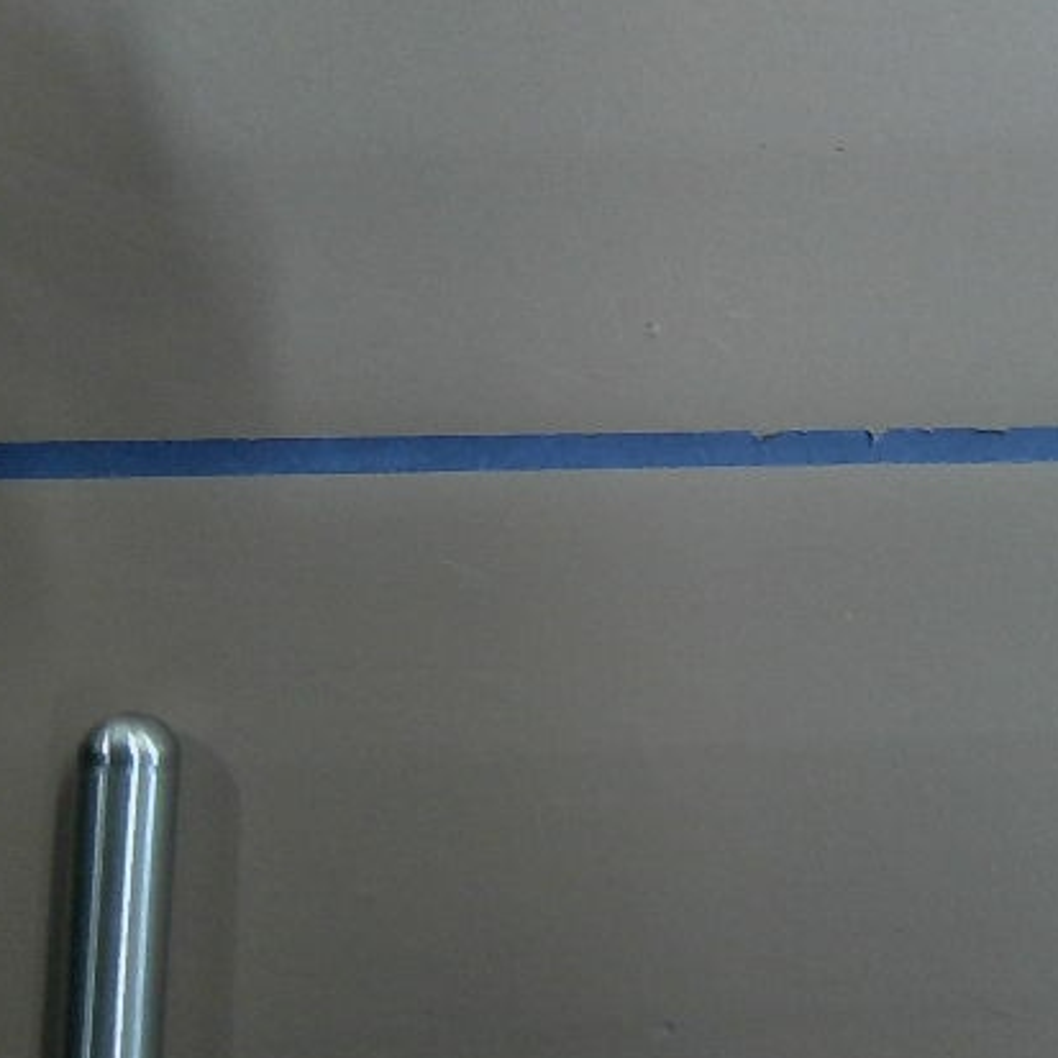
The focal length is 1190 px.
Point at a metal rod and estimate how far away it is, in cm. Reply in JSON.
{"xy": [131, 759], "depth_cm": 30.0}
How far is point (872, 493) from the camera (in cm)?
32.8
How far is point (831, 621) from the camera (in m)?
0.328
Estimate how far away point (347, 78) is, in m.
0.318
